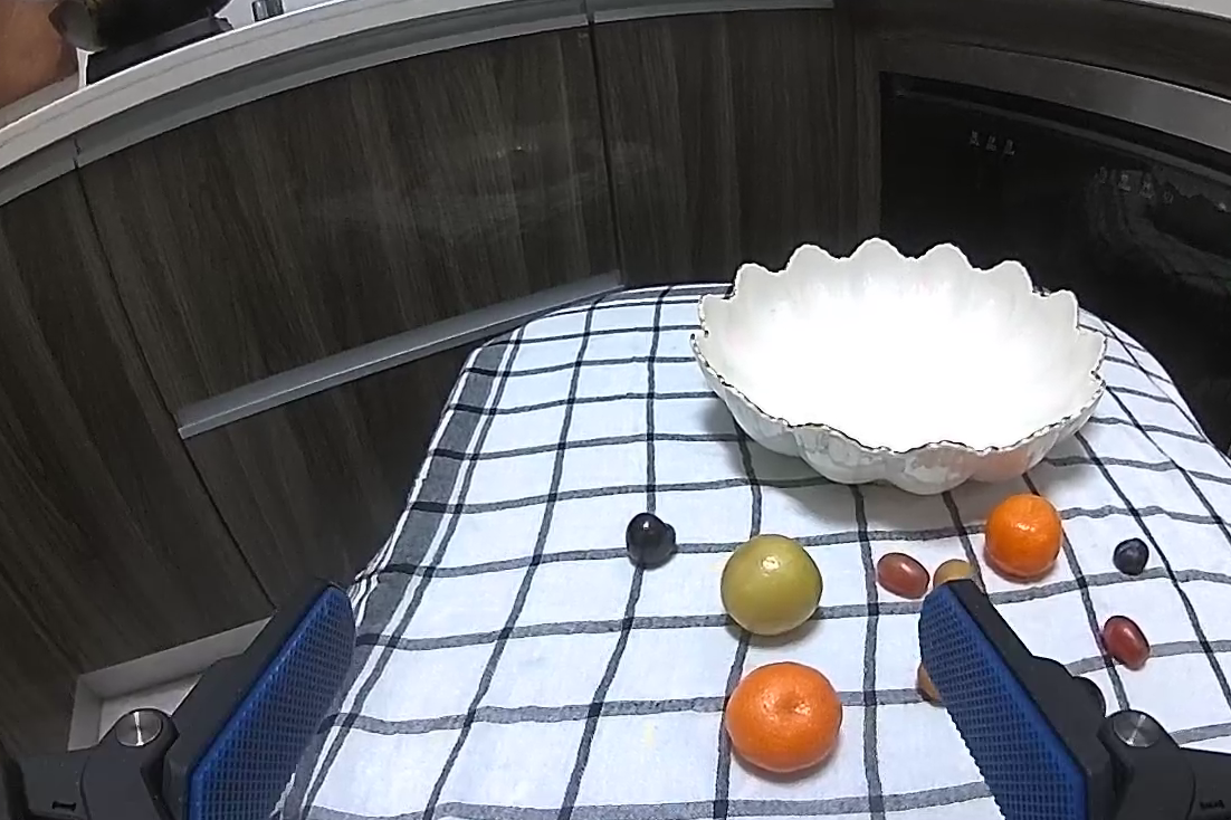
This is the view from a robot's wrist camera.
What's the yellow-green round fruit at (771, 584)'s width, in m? Somewhere near 0.046 m.
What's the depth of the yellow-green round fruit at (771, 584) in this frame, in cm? It's 29.8 cm away.
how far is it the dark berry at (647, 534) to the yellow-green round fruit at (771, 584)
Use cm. About 8.5 cm.
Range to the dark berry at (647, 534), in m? Around 0.361 m.
